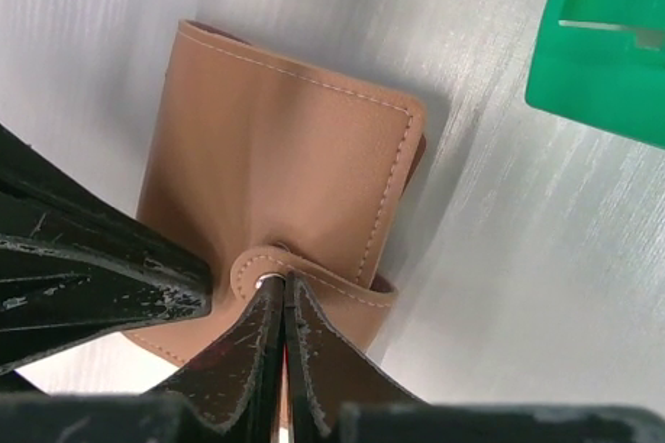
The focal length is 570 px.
> how far left-right is the green tray at 633,62 relative to the hand
A rough figure will do.
Right 53 mm.
> From this vantage point, how far off is the green tray at 633,62? A rough figure will do.
Approx. 83 mm.
